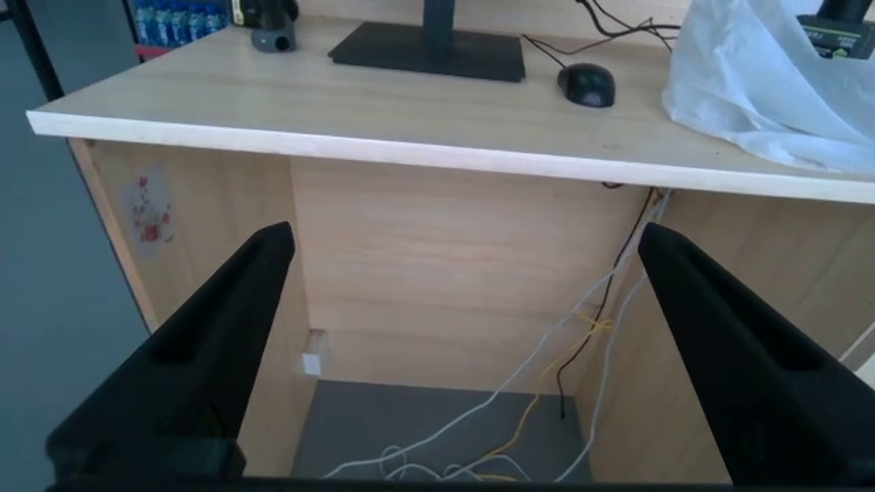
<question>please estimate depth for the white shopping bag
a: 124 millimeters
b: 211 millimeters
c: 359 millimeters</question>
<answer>c</answer>
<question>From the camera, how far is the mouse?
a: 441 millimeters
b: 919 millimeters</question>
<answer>a</answer>
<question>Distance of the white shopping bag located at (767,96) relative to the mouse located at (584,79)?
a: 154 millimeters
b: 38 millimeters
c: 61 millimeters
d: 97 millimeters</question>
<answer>a</answer>
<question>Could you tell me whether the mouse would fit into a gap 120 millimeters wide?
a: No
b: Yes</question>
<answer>b</answer>
